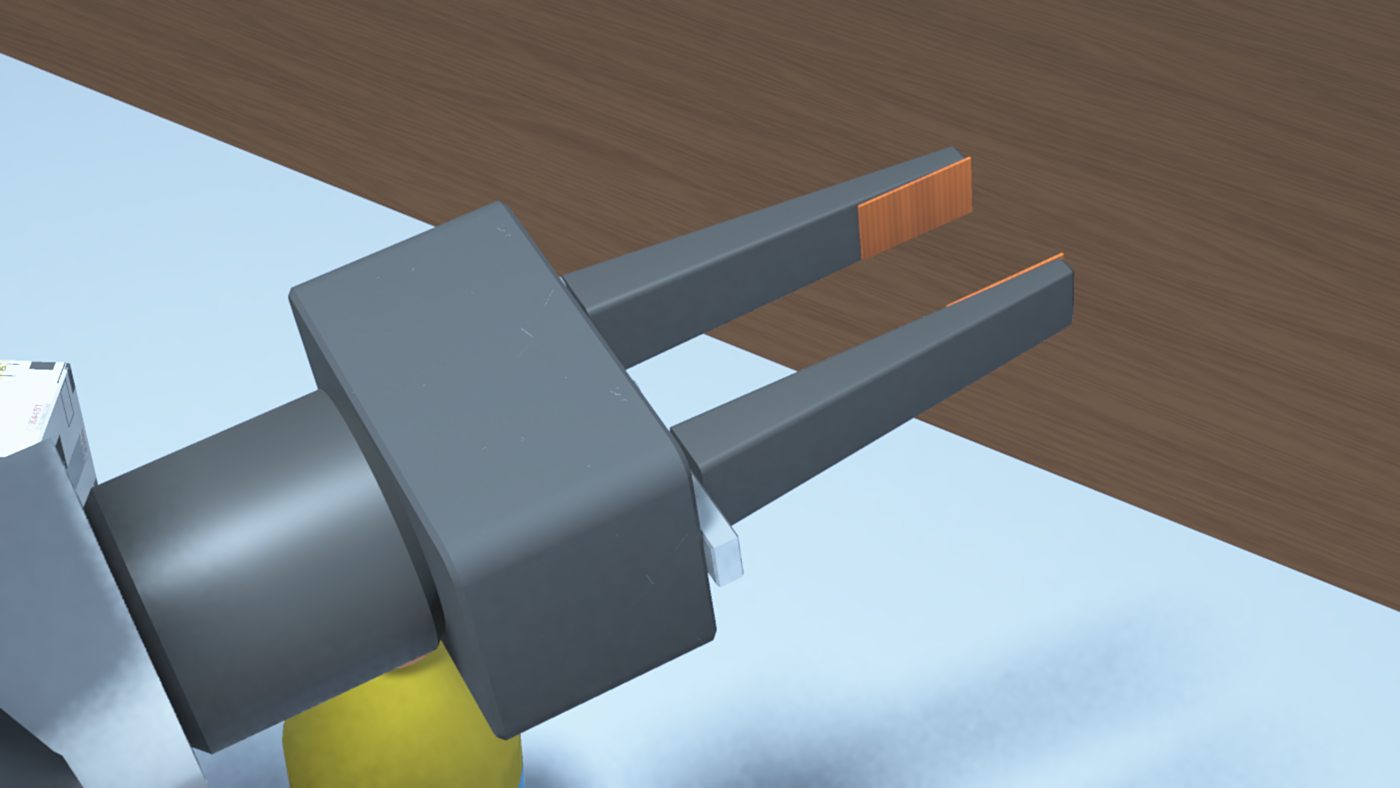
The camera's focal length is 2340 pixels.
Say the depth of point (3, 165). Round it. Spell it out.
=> One hundred eight centimetres
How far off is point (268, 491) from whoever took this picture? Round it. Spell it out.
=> Forty-four centimetres
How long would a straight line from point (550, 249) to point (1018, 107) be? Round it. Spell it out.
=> Forty-eight centimetres
